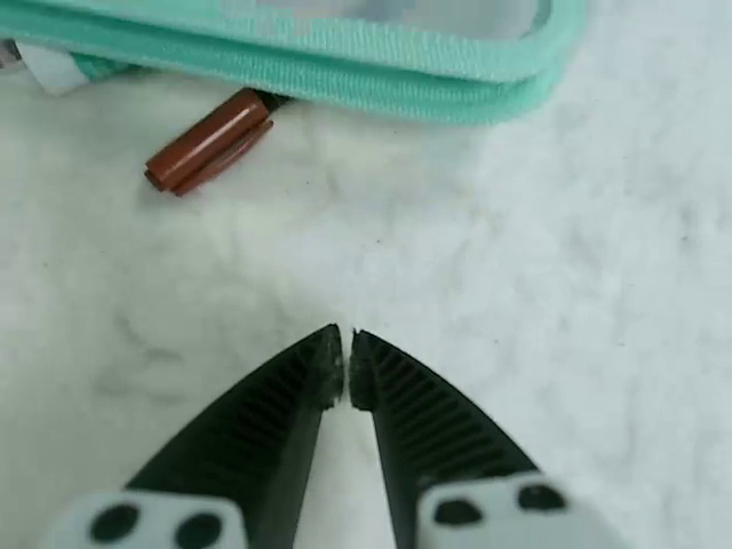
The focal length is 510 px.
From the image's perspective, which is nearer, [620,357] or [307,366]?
[307,366]

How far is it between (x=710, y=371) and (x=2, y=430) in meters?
0.202

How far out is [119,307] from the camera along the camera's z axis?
15.2cm

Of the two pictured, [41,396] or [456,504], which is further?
[41,396]

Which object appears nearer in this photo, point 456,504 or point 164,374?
point 456,504

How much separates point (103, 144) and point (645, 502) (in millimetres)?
193

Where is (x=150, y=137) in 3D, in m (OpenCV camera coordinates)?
(-0.072, -0.044, 0.165)

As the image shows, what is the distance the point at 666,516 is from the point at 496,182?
0.107 meters

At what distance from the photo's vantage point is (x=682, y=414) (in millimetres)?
148

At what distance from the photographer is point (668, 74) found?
0.573 ft

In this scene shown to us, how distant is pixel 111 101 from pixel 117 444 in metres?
0.107

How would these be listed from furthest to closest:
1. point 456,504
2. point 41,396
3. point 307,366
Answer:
1. point 41,396
2. point 307,366
3. point 456,504

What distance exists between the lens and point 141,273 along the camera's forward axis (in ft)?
0.507

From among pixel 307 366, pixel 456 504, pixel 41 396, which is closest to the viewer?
pixel 456 504

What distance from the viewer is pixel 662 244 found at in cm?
16.0

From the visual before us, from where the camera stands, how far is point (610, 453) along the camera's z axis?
0.476 ft

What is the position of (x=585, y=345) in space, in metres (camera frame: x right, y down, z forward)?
(0.061, 0.021, 0.152)

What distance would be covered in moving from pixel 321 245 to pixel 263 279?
0.067 feet

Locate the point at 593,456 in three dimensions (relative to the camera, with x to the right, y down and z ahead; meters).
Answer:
(0.060, 0.051, 0.145)

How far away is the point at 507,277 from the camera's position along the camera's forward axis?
15.7 cm

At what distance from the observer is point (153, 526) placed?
2.82 inches

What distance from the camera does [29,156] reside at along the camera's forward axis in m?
0.163

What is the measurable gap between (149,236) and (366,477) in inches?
3.78
